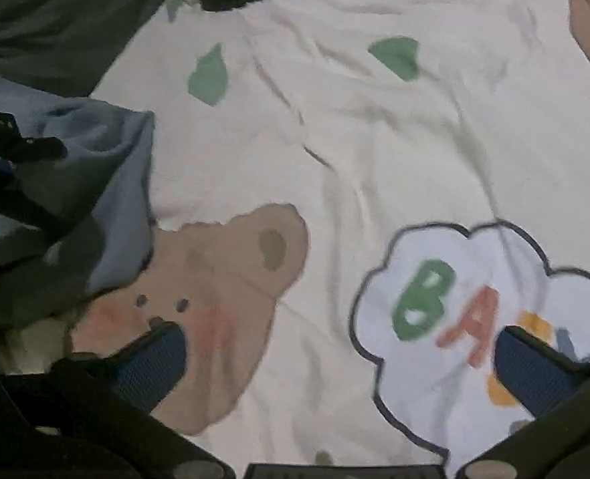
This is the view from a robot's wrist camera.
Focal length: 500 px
how far away is the point at <474, 276> from the camera in this shot
Answer in millimetres.
Answer:
258 mm
Farther one, the point at <163, 304> or the point at <439, 331>?
Answer:
the point at <163, 304>
Depth to the point at <116, 337>, please. Answer in millimetres.
Answer:
374 mm
which is nearer, the point at <137, 143> or the point at <380, 278>
Answer:
the point at <380, 278>
From where this photo was taken, how far away is the point at <579, 406> in millimetres?
Answer:
69 mm
What is the Euclidean distance between the point at <474, 276> and the point at <380, 278> in millimetres?
Answer:
56 mm
